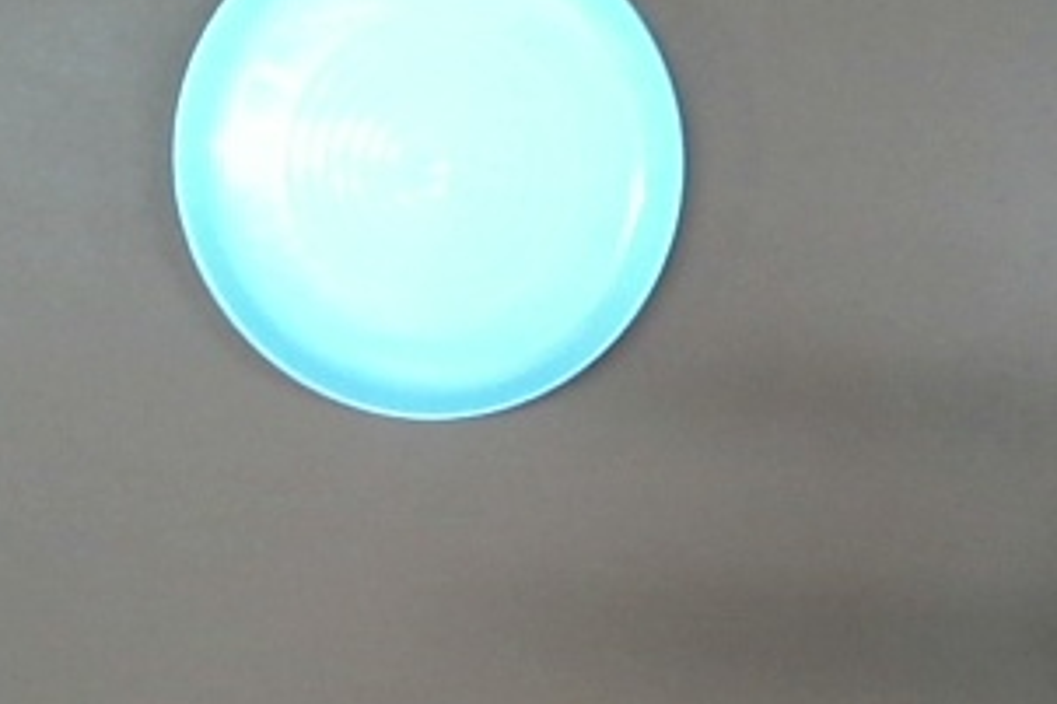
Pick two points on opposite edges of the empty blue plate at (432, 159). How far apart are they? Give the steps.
Actual span: about 18.6 cm
Opposite edges: (173, 159), (684, 159)
Span in pixels = 684 - 173 = 511 px
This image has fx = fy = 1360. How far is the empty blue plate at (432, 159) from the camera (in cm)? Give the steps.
Distance from the camera = focal length * actual span / span in pixels = 1360 * 18.6 / 511 = 49.5 cm
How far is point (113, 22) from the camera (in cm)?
49.4
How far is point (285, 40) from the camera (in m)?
0.490
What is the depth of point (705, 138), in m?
0.517
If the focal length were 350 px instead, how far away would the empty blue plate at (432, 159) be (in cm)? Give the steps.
Distance from the camera = focal length * actual span / span in pixels = 350 * 18.6 / 511 = 12.7 cm
